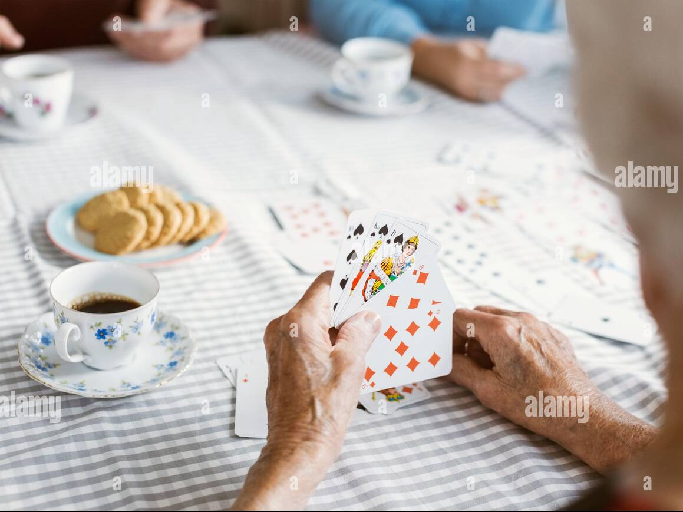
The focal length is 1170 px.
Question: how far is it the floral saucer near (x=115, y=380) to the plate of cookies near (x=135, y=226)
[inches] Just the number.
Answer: 8

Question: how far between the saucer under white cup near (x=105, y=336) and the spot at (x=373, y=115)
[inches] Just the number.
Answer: 24

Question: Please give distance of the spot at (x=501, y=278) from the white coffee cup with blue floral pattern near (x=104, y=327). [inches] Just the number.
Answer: 15

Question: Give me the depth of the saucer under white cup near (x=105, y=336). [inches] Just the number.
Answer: 36

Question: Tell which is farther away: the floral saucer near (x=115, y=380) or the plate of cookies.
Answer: plate of cookies

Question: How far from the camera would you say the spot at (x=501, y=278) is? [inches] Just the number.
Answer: 44

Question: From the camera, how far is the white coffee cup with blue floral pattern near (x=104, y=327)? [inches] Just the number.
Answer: 36

